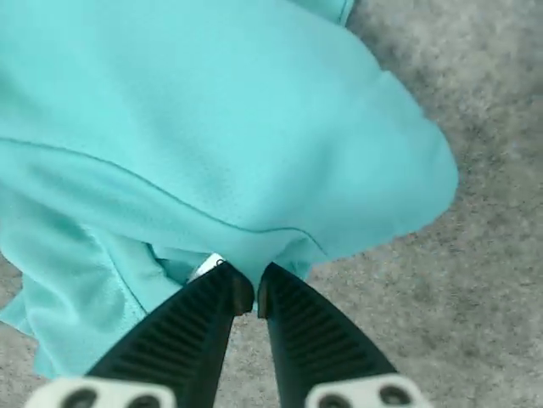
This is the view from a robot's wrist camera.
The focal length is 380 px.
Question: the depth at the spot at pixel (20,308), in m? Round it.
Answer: 0.17m

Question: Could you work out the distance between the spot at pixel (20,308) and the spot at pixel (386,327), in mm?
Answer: 171mm

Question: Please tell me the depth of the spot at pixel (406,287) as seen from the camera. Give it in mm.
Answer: 175mm

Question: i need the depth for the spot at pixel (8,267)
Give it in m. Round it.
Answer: 0.17m

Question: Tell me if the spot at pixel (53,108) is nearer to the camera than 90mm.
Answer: no

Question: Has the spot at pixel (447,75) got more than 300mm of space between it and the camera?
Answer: no

